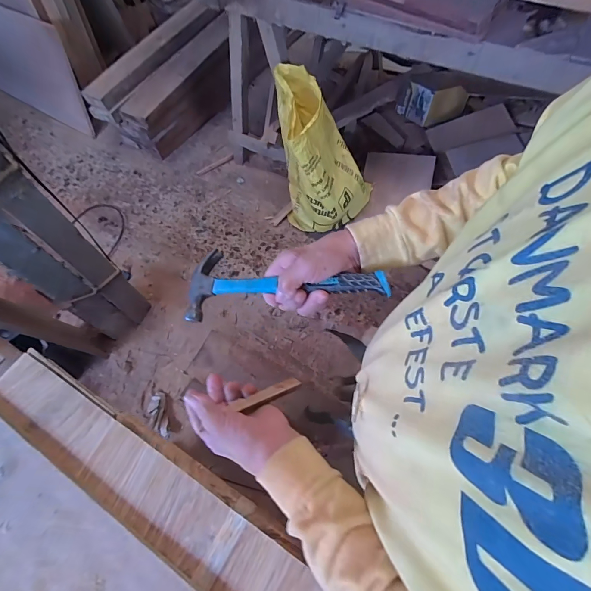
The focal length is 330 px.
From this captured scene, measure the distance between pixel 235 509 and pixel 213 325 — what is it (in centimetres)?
103.5

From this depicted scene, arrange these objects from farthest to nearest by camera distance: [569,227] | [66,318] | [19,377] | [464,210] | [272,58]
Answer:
1. [66,318]
2. [272,58]
3. [19,377]
4. [464,210]
5. [569,227]

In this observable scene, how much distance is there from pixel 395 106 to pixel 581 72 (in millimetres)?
978

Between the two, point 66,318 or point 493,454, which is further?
point 66,318

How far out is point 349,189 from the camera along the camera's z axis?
1301 millimetres

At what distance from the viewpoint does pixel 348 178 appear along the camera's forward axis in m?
1.29

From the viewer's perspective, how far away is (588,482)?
0.419ft

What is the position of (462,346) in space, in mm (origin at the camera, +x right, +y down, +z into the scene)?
(109, 33, 218)

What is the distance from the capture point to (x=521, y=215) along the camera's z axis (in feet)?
0.69

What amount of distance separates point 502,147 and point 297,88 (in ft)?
3.27

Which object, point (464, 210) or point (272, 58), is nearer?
point (464, 210)

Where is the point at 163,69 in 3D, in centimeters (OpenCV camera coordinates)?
(-66.9, -114.7, 169.6)

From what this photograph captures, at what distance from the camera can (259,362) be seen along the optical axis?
1.33 meters

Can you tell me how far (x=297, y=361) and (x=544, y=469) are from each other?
1.22 m

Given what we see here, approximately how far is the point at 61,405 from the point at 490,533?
546 mm

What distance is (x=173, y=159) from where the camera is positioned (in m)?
1.82

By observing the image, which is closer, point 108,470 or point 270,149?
point 108,470

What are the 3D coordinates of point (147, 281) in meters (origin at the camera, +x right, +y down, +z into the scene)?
(-0.671, -0.061, 1.513)

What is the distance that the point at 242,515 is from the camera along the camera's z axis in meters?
0.43

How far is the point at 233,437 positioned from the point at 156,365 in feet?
3.77

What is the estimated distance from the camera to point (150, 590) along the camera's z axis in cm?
38.4

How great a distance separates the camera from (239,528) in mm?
417

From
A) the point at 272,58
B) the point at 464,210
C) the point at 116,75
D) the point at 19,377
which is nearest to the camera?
the point at 464,210
